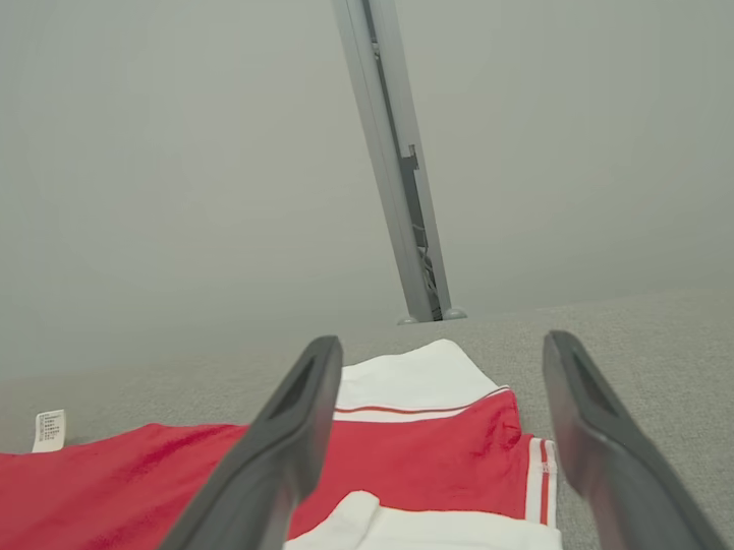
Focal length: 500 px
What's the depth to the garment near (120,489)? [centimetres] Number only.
34.7

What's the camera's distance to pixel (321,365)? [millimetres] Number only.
98

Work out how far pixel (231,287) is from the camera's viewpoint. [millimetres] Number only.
828

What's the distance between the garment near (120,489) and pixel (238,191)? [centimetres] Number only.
49.4

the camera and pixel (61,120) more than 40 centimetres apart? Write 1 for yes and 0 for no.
1

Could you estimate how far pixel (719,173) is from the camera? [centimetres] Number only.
60.0

